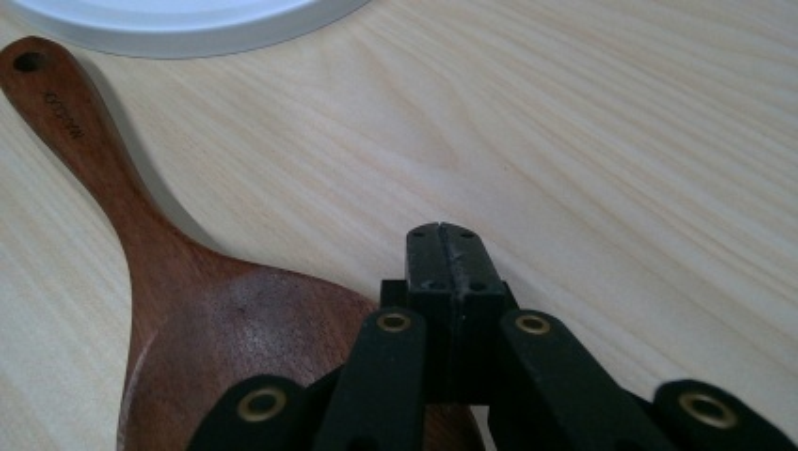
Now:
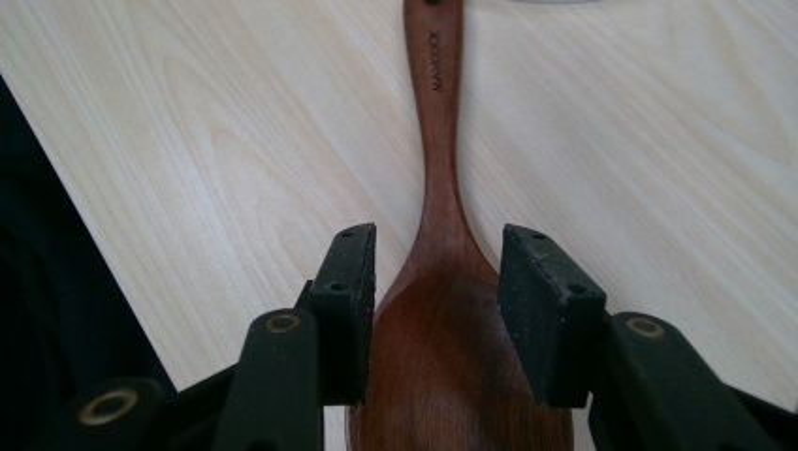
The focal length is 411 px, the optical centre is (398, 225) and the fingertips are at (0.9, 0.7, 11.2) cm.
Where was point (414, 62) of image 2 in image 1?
[38, 126]
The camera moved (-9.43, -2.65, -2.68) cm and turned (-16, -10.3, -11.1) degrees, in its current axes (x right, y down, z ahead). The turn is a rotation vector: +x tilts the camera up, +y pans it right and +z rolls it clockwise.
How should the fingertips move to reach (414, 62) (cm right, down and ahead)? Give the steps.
In image 1: (38, 126)
Lens distortion: small
With the camera's turn undone = (38, 126) rotated by (16, 10.3, 11.1) degrees = (151, -49)
Shift in x = 151 - 414 = -263 px
Pixels from centre = 151 - 398 = -247 px
Depth = (focal length * move right - pixels from centre * move ahead) / shift = (411 * (-9.43) - (-247) * (-2.68)) / (-263) = (-3875.73 - 661.96) / (-263) = -4537.69 / (-263) = 17.3 cm
Right of the camera = (x - centre x) * depth / focal length = (414 - 398) * 17.3 / 411 = 0.7 cm
Down from the camera = (y - centre y) * depth / focal length = (62 - 225) * 17.3 / 411 = -6.9 cm
From the fingertips = (right, down, depth) - fingertips = (0.7, -6.9, 17.3) - (0.9, 0.7, 11.2) = (-0.2, -7.6, 6.1) cm
If I closed now, would that point be between the fingertips? no
